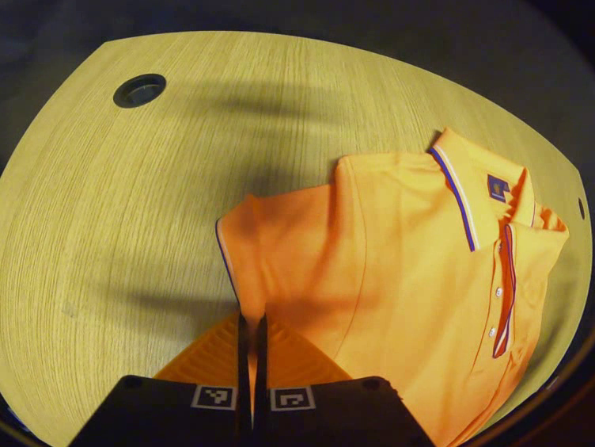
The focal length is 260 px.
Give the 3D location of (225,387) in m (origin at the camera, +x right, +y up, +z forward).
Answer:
(-0.021, -0.064, 0.066)

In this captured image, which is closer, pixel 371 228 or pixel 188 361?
pixel 188 361

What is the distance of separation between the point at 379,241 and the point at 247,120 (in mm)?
148

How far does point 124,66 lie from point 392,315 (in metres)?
0.394

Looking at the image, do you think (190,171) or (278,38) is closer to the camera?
(190,171)

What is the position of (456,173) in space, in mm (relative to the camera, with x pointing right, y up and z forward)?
(149, 49, 195)

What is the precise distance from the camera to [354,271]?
0.164m

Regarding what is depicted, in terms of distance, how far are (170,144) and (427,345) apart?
0.884ft

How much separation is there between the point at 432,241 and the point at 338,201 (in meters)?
0.084

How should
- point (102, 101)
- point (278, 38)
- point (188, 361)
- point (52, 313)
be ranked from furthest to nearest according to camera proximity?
point (278, 38)
point (102, 101)
point (52, 313)
point (188, 361)

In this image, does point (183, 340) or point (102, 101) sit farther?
point (102, 101)

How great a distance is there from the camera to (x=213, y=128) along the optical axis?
18.2cm

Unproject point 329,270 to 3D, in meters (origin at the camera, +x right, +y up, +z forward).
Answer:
(0.021, -0.035, 0.162)

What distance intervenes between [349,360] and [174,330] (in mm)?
118

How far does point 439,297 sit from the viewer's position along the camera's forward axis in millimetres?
166

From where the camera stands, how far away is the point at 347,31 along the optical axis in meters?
0.217

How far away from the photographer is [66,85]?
177 mm

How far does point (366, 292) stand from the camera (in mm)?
161

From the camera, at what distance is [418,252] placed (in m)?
0.173

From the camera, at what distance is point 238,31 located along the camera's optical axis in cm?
23.1

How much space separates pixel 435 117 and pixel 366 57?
11.7 centimetres

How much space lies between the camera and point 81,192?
5.90 inches

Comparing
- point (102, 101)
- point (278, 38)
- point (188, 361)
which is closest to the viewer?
point (188, 361)
